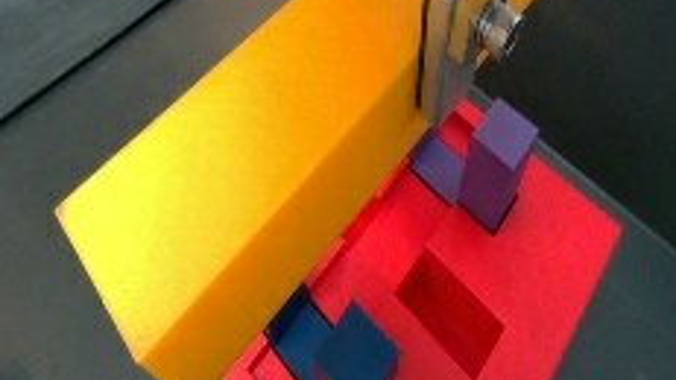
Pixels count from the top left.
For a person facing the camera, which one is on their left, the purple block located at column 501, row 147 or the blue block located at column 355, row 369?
the purple block

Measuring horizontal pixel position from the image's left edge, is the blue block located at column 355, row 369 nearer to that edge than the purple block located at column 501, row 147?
yes

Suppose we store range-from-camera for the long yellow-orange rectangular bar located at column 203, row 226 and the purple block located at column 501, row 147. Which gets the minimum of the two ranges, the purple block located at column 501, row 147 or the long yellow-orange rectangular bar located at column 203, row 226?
the long yellow-orange rectangular bar

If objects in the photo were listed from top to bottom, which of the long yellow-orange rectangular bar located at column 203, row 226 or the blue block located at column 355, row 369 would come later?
the blue block

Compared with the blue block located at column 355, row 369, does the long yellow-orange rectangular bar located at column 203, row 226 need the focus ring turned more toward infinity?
no

